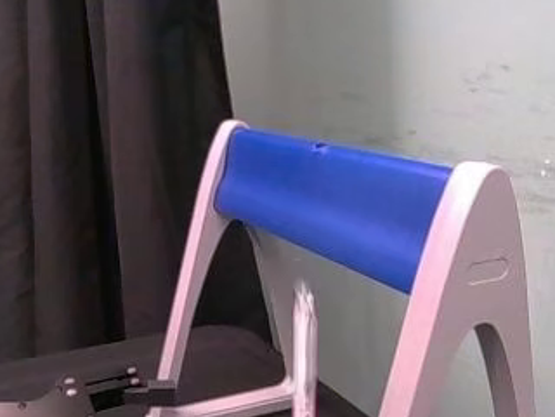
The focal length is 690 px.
Operator: Let me know the depth of the spot at pixel (x=510, y=355). No need to be exact.
Robot: 37 cm
Operator: Am I right that the spot at pixel (x=285, y=287) is closer to the camera than the spot at pixel (x=208, y=35), or not? (yes/no)
Robot: Yes
Operator: Find the distance between the spot at pixel (x=16, y=190) and the camera. No need to be exact.
Robot: 112 cm
Operator: From the camera, how far is the spot at pixel (x=382, y=370)? No need to be exact.
Robot: 108 cm
Operator: I'd like to know the distance between the spot at pixel (x=91, y=25) and the spot at pixel (x=16, y=190). No need to be exact.
Robot: 31 cm
